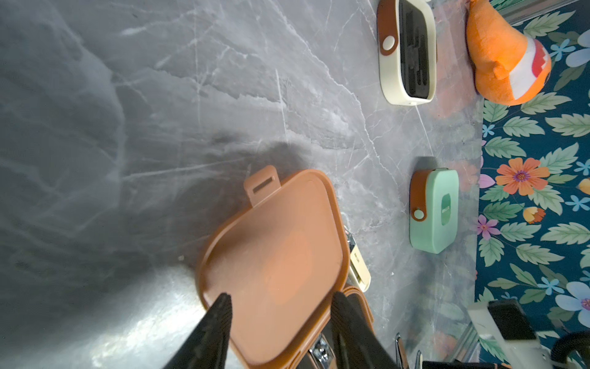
Is the brown case at pixel x=278, y=255 less than 0.76 in from the gripper's fingertips? -> Nope.
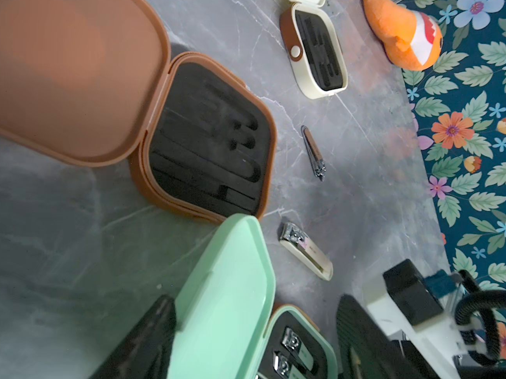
Is the cream-handled clipper at pixel x=304, y=249 less than 3.4 in from the gripper's fingertips? -> Nope.
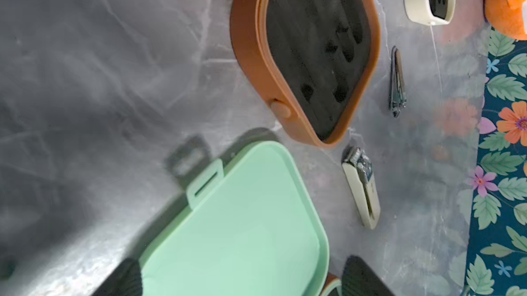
Is the dark clipper less than 4 in from the gripper's fingertips? -> Nope.
